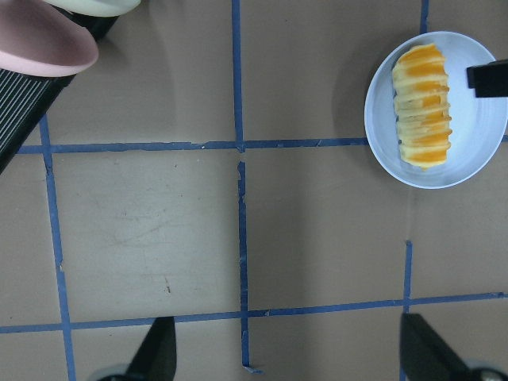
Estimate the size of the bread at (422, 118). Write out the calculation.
Real span ≈ 15.1 cm
Edge pixels: (417, 46), (426, 168)
Span in pixels = √((426 − 417)² + (168 − 46)²) = 122 px
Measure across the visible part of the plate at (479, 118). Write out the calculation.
Real span ≈ 20.1 cm
Edge pixels: (413, 38), (456, 183)
Span in pixels = √((456 − 413)² + (183 − 38)²) = 151 px
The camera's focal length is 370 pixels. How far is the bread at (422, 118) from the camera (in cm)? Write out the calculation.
Depth = focal length × real span / span in pixels = 370 × 15.1 / 122 = 45.8 cm
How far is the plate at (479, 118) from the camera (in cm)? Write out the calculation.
Depth = focal length × real span / span in pixels = 370 × 20.1 / 151 = 49.3 cm
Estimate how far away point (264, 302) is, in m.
0.521
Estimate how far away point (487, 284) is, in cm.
55.7
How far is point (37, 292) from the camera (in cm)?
48.3
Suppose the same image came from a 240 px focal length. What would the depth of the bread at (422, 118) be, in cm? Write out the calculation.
Depth = focal length × real span / span in pixels = 240 × 15.1 / 122 = 29.7 cm
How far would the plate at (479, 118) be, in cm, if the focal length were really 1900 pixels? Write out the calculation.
Depth = focal length × real span / span in pixels = 1900 × 20.1 / 151 = 252.9 cm
